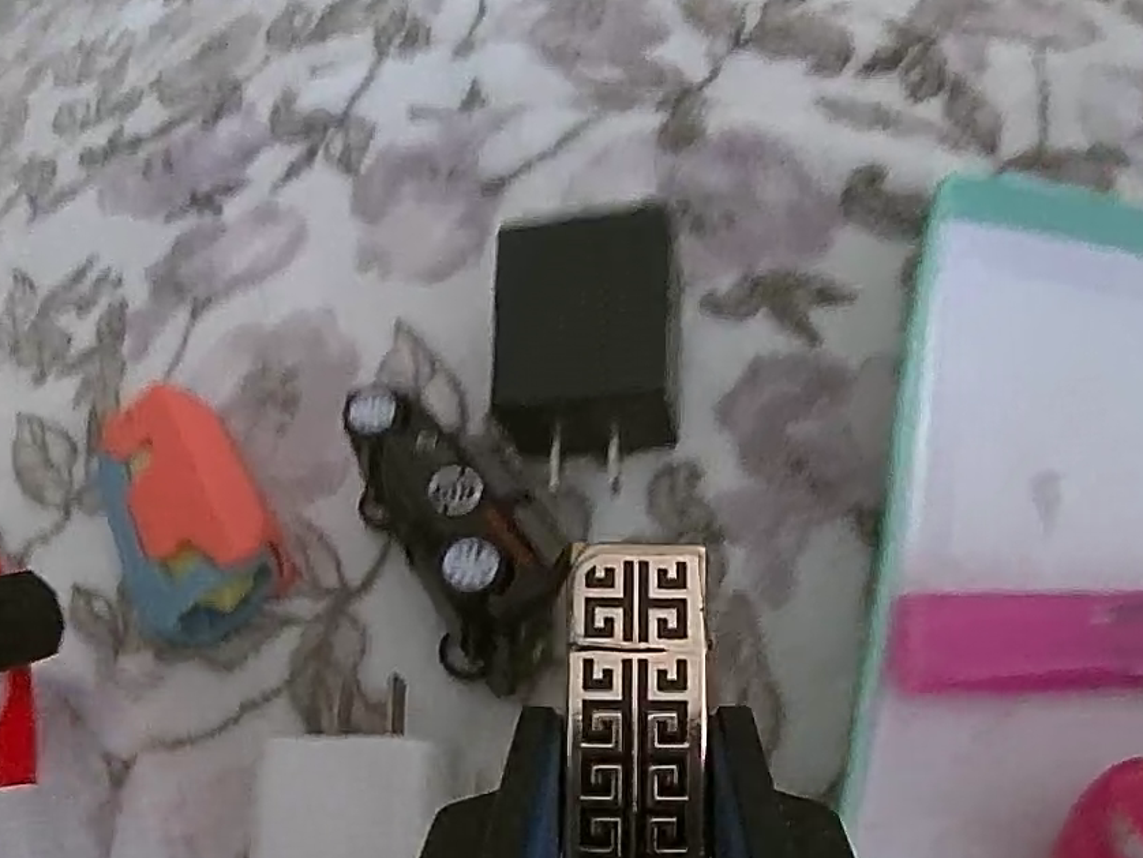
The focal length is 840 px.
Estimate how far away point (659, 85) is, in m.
0.251
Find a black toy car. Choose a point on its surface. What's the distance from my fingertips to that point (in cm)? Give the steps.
Where the fingertips would meet: at (631, 743), depth ~ 12.9 cm
Black toy car: at (476, 538), depth ~ 15.5 cm
Ahead = object depth - fingertip depth = 15.5 - 12.9 = 2.6 cm
Right of the fingertips ~ -2.9 cm
Down from the fingertips ~ -3.2 cm
Distance = sqrt(ahead**2 + right**2 + down**2) = sqrt(2.6**2 + (-2.9)**2 + (-3.2)**2) = 5.0 cm
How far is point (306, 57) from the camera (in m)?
0.310
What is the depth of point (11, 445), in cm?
23.9
